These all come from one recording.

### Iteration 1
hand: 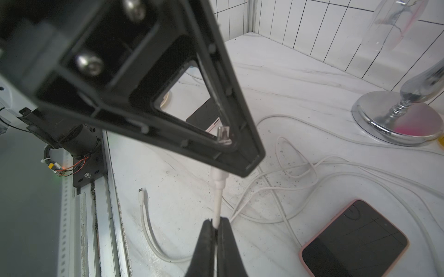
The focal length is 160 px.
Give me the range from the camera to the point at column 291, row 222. 26.3 cm

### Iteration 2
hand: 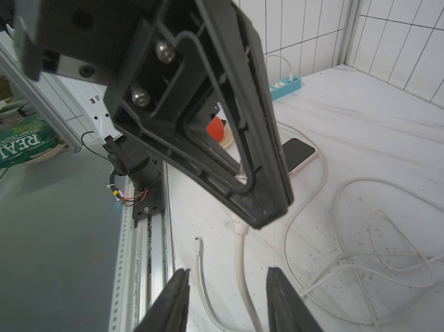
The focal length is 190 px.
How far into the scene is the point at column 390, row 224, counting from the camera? 31.5 cm

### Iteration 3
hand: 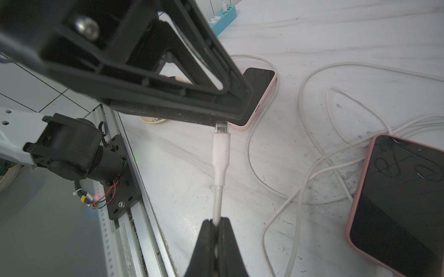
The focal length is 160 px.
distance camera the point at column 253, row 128 29.8 cm
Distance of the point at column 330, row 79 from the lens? 29.6 cm
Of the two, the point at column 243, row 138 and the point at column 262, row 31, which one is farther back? The point at column 262, row 31
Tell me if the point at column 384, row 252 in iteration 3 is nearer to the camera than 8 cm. No
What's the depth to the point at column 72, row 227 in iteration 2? 45.3 cm
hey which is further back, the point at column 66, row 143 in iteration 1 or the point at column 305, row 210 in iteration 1 The point at column 66, row 143 in iteration 1
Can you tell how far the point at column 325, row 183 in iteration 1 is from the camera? 29.5 cm
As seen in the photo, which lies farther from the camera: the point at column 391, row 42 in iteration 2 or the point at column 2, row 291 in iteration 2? The point at column 391, row 42 in iteration 2
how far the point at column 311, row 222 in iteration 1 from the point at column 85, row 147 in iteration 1 50.2 cm
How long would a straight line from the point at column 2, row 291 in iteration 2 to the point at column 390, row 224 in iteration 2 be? 72.2 cm
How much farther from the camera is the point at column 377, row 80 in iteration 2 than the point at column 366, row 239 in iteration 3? 43.8 cm
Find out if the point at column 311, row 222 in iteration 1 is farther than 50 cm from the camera No
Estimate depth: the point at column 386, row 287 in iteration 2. 26.1 cm
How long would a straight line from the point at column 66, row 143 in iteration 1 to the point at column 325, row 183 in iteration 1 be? 54.8 cm
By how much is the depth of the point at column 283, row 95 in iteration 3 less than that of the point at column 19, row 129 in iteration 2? 32.2 cm
